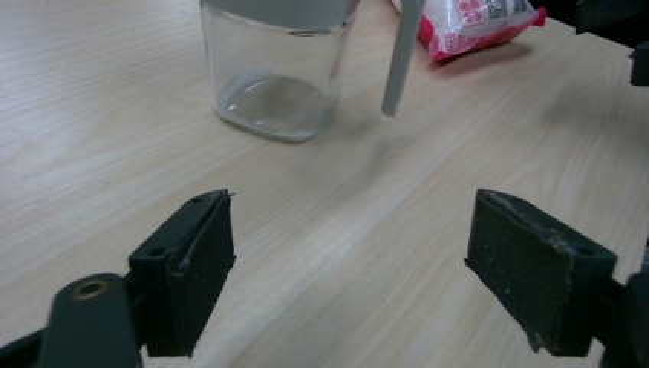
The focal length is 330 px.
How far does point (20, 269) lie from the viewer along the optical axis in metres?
0.13

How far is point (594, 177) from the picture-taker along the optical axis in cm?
21.1

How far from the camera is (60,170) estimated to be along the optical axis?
16.2cm

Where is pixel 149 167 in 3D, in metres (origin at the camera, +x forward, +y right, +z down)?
(0.170, -0.090, -0.008)

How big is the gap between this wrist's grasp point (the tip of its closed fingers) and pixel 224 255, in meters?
0.04

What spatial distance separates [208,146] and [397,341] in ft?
0.45

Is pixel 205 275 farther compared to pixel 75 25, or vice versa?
pixel 75 25

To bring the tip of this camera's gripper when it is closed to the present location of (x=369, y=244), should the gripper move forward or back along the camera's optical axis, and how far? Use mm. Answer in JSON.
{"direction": "forward", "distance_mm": 41}

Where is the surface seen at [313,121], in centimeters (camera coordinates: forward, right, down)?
(19.8, -0.7, -3.7)

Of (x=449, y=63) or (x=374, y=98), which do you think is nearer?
(x=374, y=98)

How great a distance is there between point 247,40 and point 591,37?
419mm

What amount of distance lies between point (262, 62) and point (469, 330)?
15.3cm

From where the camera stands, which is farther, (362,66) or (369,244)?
(362,66)

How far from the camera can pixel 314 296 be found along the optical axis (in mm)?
135

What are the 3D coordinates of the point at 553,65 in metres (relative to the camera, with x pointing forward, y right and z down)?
(0.315, 0.218, -0.113)

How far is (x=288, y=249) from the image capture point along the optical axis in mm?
148

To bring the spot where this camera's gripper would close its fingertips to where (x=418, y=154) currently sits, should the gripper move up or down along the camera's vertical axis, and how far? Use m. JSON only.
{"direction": "up", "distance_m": 0.026}

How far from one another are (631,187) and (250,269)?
23.8 centimetres

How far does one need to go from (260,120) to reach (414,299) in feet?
0.41

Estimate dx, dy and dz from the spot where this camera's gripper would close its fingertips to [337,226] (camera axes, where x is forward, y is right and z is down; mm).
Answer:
(46, -3, 13)

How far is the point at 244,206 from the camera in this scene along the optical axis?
16.1 cm

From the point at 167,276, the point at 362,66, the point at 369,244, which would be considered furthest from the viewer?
the point at 362,66

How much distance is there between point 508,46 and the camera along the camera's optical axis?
329 millimetres

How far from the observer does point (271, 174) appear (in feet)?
0.58

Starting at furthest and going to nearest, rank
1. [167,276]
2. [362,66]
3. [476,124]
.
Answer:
1. [362,66]
2. [476,124]
3. [167,276]

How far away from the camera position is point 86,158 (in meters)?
0.17

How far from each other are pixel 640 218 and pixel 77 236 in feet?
0.96
